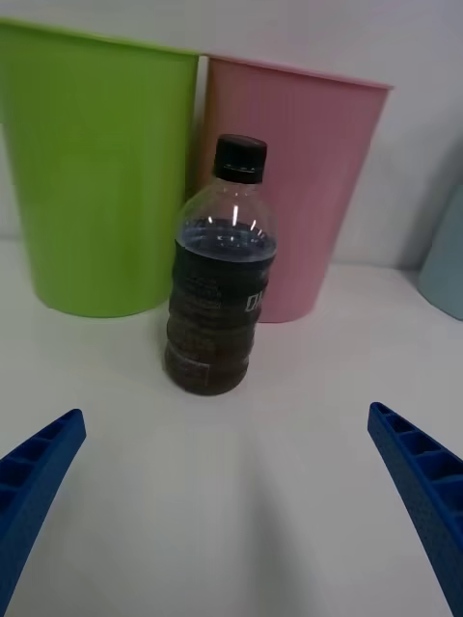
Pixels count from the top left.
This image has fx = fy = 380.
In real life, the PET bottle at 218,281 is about 18.6 cm long.
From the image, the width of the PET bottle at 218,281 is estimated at 6.4 cm.
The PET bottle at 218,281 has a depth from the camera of 24.0 cm.
